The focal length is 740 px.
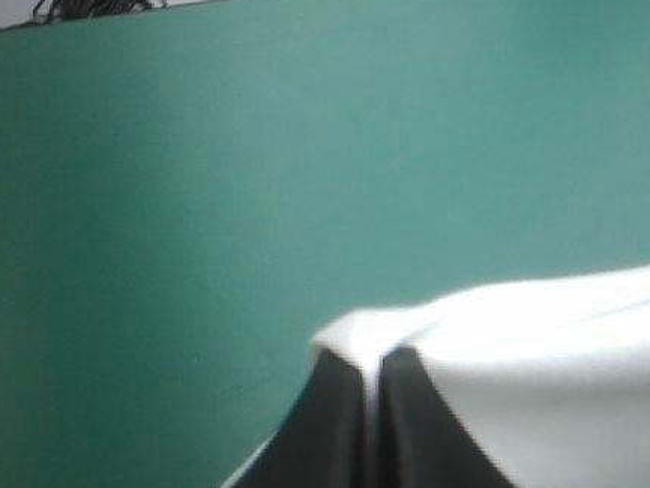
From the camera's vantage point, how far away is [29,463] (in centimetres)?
43.6

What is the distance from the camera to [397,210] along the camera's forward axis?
0.515 m

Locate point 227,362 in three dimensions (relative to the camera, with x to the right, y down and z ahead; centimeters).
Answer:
(-5.9, 7.2, 46.4)

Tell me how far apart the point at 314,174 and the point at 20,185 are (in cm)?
19.9

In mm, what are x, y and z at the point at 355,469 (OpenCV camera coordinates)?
(4, 27, 90)

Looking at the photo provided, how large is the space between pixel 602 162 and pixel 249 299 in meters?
0.275

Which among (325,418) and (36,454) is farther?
(36,454)

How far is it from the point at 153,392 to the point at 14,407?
78mm

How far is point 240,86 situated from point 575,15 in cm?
28.5

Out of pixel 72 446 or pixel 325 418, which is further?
pixel 72 446

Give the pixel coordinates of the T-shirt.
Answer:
[644,391]

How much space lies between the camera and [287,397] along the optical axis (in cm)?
45.4

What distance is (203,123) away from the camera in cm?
54.6

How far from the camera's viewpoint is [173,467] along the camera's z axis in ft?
1.429

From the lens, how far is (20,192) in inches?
20.36

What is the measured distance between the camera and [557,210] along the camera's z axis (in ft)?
1.693

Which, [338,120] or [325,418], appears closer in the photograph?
[325,418]

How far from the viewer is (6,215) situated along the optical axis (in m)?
0.509
